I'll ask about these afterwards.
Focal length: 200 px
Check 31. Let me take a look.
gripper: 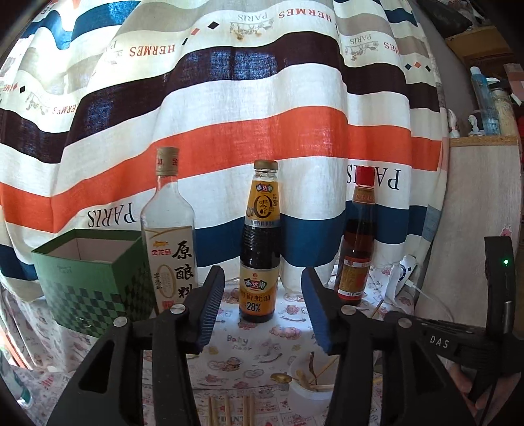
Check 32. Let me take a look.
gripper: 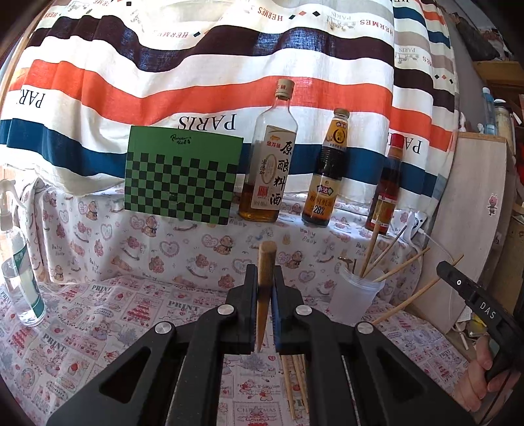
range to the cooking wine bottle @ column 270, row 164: 31.5 cm
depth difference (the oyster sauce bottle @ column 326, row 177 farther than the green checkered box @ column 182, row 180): 9.5 cm
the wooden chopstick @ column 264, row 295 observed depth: 10.5 cm
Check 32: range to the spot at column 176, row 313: 27.5 cm
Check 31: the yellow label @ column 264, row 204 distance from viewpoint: 25.9 cm
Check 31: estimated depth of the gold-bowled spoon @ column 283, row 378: 19.3 cm
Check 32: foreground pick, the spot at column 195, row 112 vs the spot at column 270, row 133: the spot at column 270, row 133
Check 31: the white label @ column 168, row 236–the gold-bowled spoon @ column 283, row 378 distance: 22.7 cm
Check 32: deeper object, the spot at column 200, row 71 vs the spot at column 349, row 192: the spot at column 349, row 192
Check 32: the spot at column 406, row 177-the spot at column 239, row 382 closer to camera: the spot at column 239, row 382
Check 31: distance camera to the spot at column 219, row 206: 28.0 cm
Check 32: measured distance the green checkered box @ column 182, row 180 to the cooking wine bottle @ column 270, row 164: 14.0 cm
